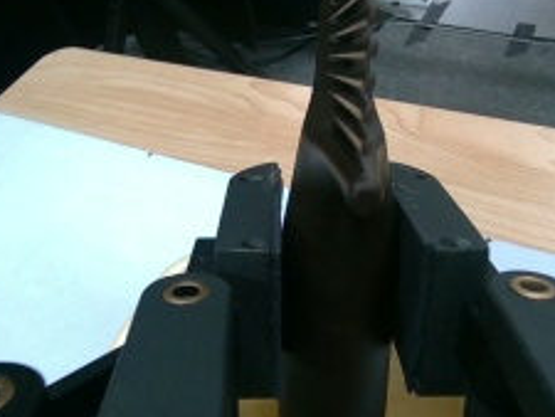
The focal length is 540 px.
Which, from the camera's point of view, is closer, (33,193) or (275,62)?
(33,193)

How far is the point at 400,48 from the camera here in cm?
145.4

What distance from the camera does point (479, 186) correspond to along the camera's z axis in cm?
29.0

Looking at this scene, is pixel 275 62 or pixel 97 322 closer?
pixel 97 322

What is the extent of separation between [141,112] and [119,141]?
3.2 cm

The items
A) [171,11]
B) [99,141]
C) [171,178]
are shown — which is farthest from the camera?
[171,11]

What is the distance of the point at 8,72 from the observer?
1.075 meters

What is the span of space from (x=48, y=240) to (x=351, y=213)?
25.6 cm

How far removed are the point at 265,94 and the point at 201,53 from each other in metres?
1.195

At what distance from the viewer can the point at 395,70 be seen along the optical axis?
1398 millimetres

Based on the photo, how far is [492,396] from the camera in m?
0.072

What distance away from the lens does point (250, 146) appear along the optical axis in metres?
0.343

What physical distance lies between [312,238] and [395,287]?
0.017 m

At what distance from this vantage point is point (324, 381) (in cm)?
9.0

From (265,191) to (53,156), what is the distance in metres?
0.283

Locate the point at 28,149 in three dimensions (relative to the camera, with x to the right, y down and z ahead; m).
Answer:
(-0.163, -0.039, 0.356)

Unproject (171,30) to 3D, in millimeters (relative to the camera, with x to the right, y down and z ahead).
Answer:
(-267, -448, 1370)

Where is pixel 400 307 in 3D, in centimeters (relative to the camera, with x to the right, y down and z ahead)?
(2.1, 1.6, 8.9)

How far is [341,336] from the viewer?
89mm

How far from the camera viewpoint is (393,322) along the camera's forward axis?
92 millimetres

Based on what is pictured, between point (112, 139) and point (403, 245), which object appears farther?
point (112, 139)

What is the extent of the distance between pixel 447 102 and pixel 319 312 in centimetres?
129.0

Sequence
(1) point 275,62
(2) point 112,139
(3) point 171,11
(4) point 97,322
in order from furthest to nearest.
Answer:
(1) point 275,62 > (3) point 171,11 > (2) point 112,139 > (4) point 97,322
